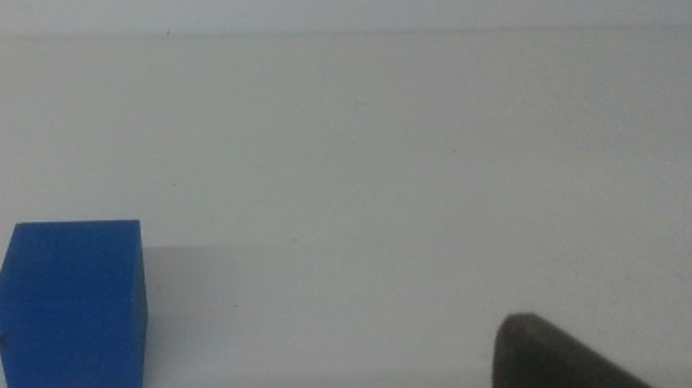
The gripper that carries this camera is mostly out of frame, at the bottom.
- How far does the hand need to go straight ahead to be even with the small matte deep-blue cube at pixel 69,298?
- 16.0 centimetres ahead.
- Tell me the sideways distance I'd have to cover to line up with the small matte deep-blue cube at pixel 69,298.
- Close to 6.1 centimetres to the left.
